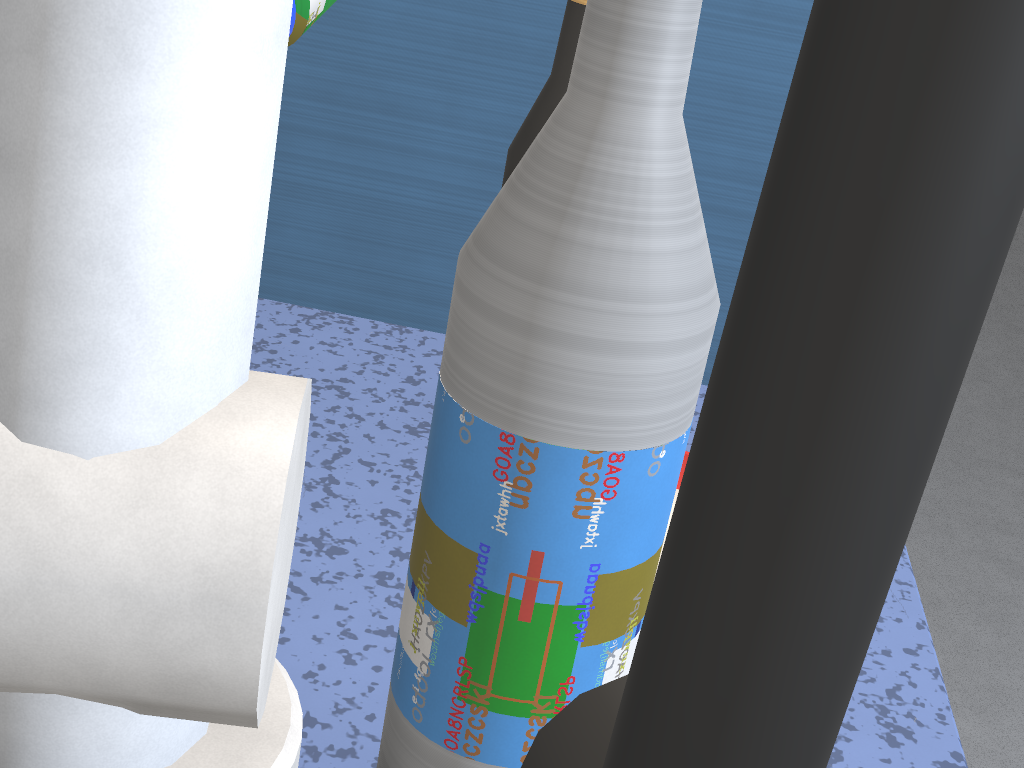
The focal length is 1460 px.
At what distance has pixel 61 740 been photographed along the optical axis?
1.323 ft

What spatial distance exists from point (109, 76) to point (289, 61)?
699mm

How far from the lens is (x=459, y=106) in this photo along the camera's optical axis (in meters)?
1.029

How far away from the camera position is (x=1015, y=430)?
9.310 ft

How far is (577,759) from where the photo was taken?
341mm

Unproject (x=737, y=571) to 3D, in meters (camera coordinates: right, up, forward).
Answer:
(0.044, -0.037, 0.287)

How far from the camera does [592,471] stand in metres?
0.401

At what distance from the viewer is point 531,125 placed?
2.264 ft

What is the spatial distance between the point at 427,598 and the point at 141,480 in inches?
3.99

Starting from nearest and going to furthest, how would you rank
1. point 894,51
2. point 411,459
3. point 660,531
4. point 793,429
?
point 894,51 < point 793,429 < point 660,531 < point 411,459

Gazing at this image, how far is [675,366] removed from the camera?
39.7cm

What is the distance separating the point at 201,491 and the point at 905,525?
0.591ft

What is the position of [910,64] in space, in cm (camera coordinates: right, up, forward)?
(6.7, 5.4, 24.5)

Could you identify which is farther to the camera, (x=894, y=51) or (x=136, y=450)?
(x=136, y=450)

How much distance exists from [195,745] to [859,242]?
10.69 inches

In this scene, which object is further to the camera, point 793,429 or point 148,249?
point 148,249

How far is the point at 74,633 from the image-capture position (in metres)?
0.374

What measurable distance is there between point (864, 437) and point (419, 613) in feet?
0.669

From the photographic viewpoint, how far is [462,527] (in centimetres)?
41.8

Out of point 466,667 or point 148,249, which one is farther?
point 466,667

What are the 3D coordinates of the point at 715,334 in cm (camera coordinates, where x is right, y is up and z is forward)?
(15.0, 3.7, 107.7)

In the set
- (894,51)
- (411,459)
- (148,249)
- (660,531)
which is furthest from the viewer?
(411,459)

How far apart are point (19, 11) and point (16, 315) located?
0.075 metres
